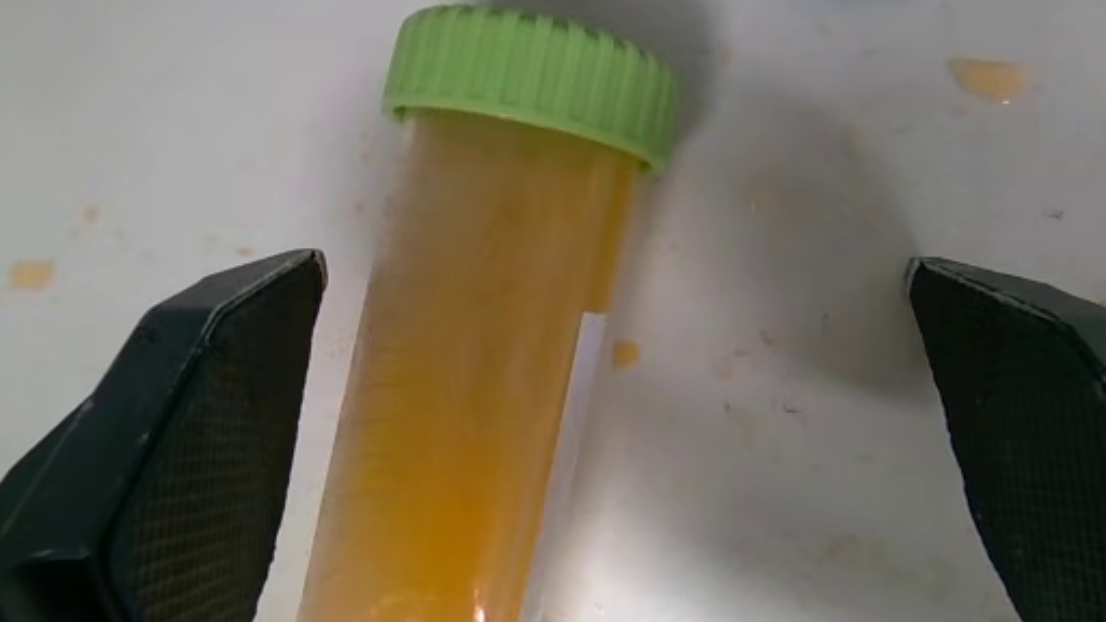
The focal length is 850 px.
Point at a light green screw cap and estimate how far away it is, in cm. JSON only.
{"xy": [547, 72], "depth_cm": 9.3}
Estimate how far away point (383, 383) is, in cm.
9.9
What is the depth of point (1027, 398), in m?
0.08
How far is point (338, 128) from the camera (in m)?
0.13
